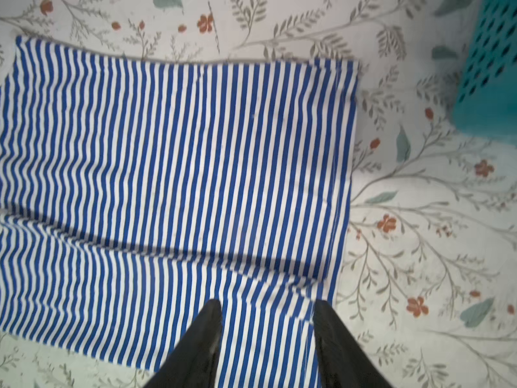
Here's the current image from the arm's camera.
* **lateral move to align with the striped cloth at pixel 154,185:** left by 11.2 centimetres
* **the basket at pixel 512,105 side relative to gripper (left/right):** right
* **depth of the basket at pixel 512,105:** 11.3 centimetres
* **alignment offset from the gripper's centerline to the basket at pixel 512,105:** right by 13.0 centimetres; up by 7.3 centimetres
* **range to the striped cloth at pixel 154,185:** 21.8 centimetres
